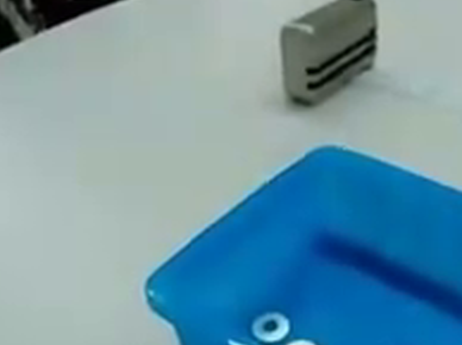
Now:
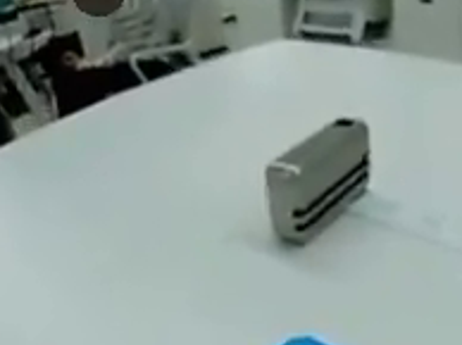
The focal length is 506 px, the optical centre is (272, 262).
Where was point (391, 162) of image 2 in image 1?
[396, 46]
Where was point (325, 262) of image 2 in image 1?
[337, 119]
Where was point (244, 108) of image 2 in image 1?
[245, 6]
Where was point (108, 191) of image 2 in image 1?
[113, 74]
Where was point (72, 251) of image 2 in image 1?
[80, 122]
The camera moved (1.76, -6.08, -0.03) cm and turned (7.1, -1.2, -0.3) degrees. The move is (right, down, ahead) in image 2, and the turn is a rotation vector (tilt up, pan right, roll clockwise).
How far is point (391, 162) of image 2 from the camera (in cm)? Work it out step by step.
Match in image 1: (396, 46)
Lens distortion: too large to triangulate
Estimated depth: about 50.4 cm
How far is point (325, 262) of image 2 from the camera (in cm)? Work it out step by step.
Match in image 1: (337, 119)
Lens distortion: too large to triangulate
Estimated depth: about 37.4 cm
